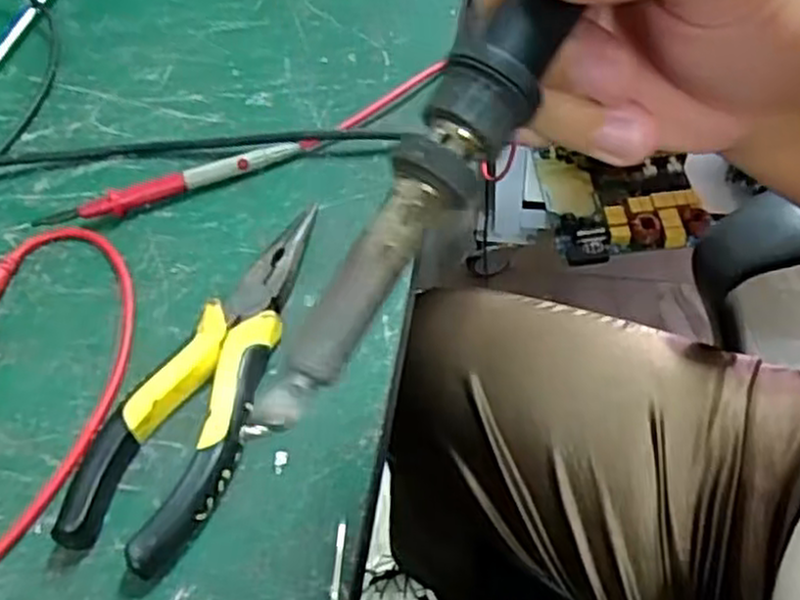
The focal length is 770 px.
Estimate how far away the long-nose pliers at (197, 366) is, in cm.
29.3
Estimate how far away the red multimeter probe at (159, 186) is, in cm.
35.9
